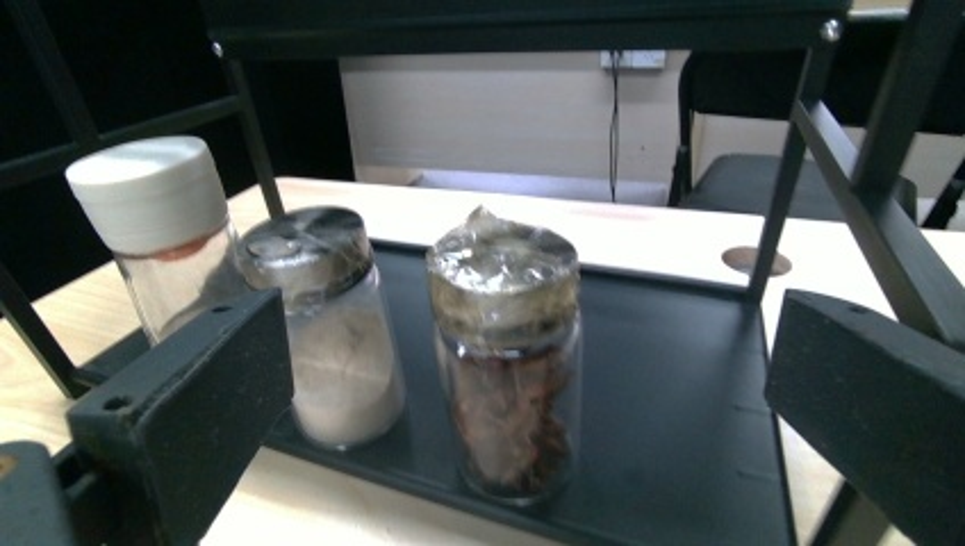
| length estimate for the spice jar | 13.3 cm |
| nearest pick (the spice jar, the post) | the spice jar |
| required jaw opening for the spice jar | 6.0 cm |
